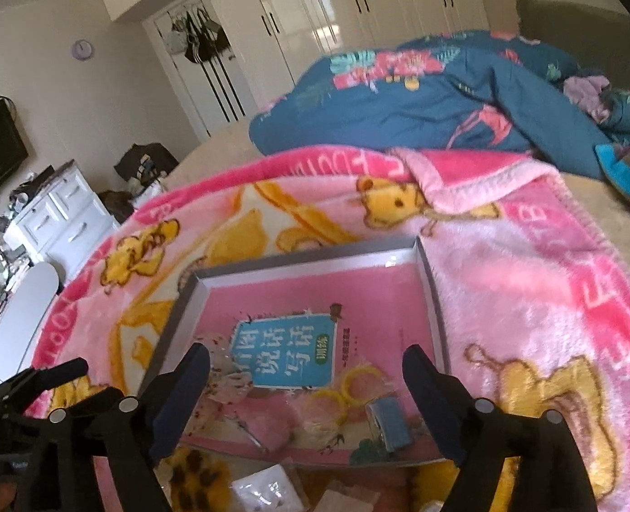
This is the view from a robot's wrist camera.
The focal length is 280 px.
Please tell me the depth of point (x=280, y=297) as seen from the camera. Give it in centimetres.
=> 33.3
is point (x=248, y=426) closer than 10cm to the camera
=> Nope.
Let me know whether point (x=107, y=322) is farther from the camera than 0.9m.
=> Nope.
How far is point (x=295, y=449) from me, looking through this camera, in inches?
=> 7.6
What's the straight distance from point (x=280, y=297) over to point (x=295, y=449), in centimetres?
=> 18.1
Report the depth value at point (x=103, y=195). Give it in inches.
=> 55.7
